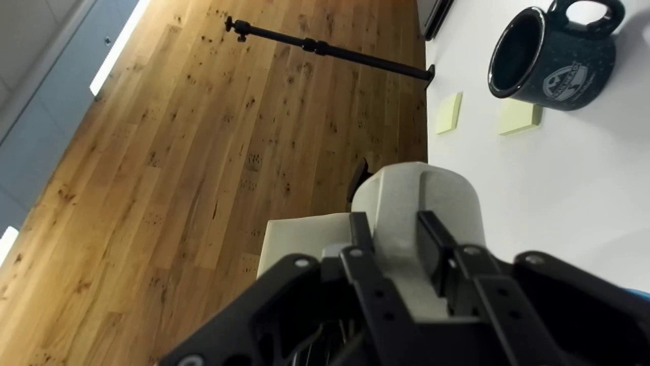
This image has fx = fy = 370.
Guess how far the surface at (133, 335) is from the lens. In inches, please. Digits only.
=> 57.0
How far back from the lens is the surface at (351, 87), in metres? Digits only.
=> 2.111
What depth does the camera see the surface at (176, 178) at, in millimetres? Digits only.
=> 1677
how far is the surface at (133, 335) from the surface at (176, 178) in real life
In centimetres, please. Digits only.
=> 66.0
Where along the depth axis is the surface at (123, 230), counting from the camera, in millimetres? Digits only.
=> 1556
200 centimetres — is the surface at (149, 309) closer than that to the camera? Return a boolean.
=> True
